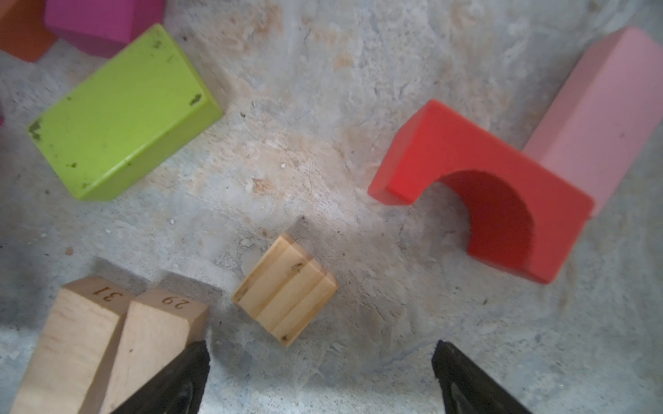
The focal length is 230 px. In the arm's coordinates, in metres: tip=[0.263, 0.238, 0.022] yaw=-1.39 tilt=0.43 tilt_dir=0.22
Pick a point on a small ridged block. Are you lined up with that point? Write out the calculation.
Small ridged block: at (288, 286)
Spot straight below the gripper: (317, 341)
Offset right in the picture ~ -0.010 m
Offset up in the picture ~ 0.028 m
Picture right, in the arm's axes = (cos(yaw), sin(yaw)) = (cos(-1.39), sin(-1.39)) = (0.180, -0.984)
Picture up, in the arm's axes = (-sin(yaw), cos(yaw)) = (0.984, 0.180)
Move = offset right * picture right + offset up * picture up = -0.010 * (0.180, -0.984) + 0.028 * (0.984, 0.180) = (0.026, 0.015) m
New position = tip + move = (0.263, 0.238) + (0.026, 0.015) = (0.289, 0.253) m
Length of the move = sqrt(0.026**2 + 0.015**2) = 0.030 m
Lined up (within 0.02 m)? 0.030 >= 0.02, so no
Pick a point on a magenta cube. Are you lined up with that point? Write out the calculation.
Magenta cube: at (100, 26)
Spot straight below the gripper: (317, 341)
Offset right in the picture ~ -0.074 m
Offset up in the picture ~ 0.115 m
Picture right, in the arm's axes = (cos(yaw), sin(yaw)) = (cos(-1.39), sin(-1.39)) = (0.180, -0.984)
Picture up, in the arm's axes = (-sin(yaw), cos(yaw)) = (0.984, 0.180)
Move = offset right * picture right + offset up * picture up = -0.074 * (0.180, -0.984) + 0.115 * (0.984, 0.180) = (0.100, 0.094) m
New position = tip + move = (0.263, 0.238) + (0.100, 0.094) = (0.363, 0.332) m
Length of the move = sqrt(0.100**2 + 0.094**2) = 0.137 m
Lined up (within 0.02 m)? 0.137 >= 0.02, so no
